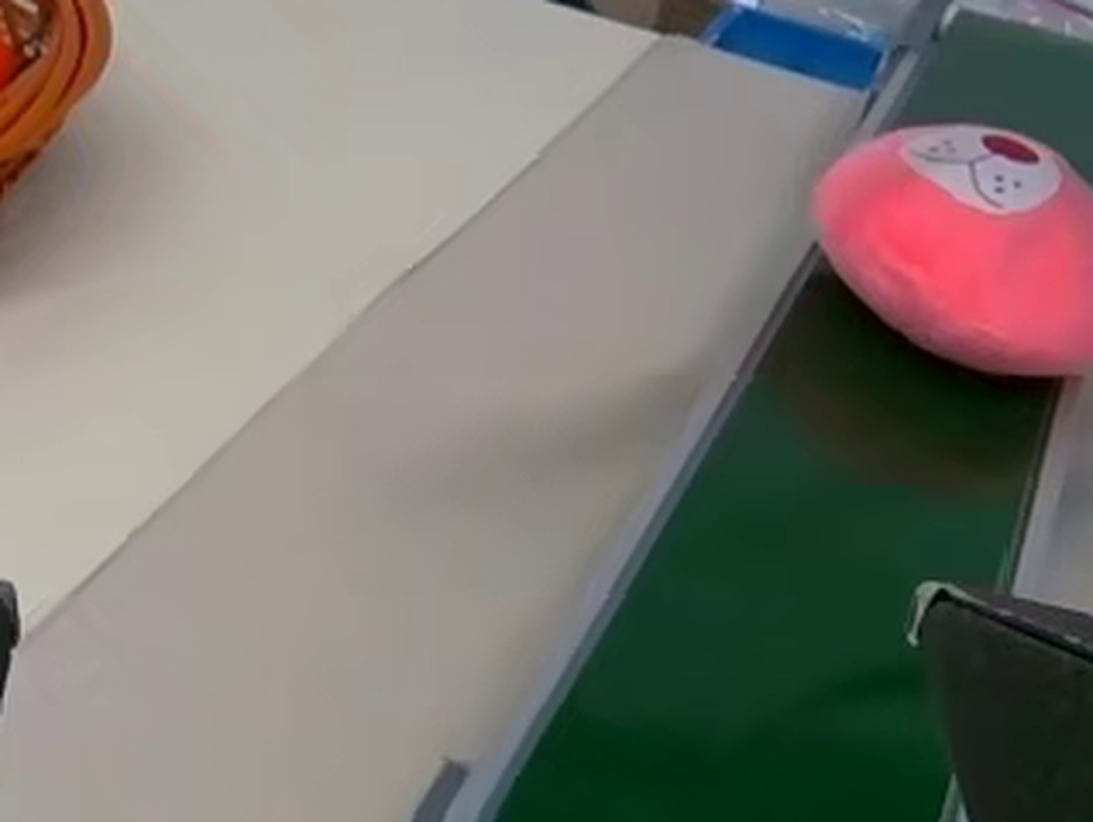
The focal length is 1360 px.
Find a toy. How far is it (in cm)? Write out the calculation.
Location: (988, 249)
Edges: (912, 338), (1071, 167)
Span in pixels = sqrt((1071 - 912)^2 + (338 - 167)^2) = 233 px
Real span: about 6.3 cm
Distance from the camera = focal length * real span / span in pixels = 1360 * 6.3 / 233 = 36.8 cm
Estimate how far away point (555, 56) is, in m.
0.669
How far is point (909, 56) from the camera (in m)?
0.562
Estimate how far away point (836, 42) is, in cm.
85.4
